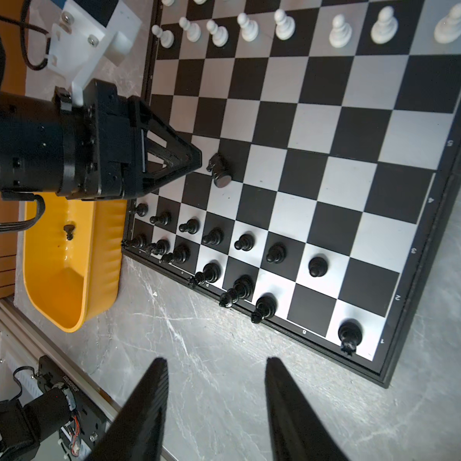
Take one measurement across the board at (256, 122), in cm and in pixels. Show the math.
Physical size ≈ 31.7 cm
Endpoints: (145, 83), (455, 194)
Size in pixels = √((455 − 145)² + (194 − 83)²) = 329 px
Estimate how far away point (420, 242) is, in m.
0.188
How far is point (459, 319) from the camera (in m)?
0.196
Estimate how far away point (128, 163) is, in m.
0.169
